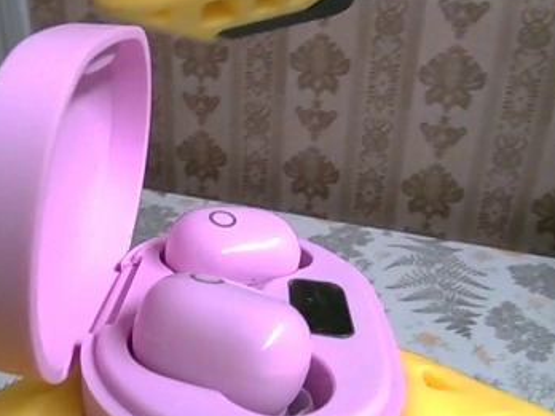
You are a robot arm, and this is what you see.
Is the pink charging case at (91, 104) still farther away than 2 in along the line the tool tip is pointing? nope
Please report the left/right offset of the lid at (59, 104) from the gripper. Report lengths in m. Roughly 0.017 m left for the lid at (59, 104).
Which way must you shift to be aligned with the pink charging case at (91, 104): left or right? Going by the photo, left.
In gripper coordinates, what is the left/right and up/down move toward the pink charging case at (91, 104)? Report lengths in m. It's 0.022 m left and 0.039 m up.
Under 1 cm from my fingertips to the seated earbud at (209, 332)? nope
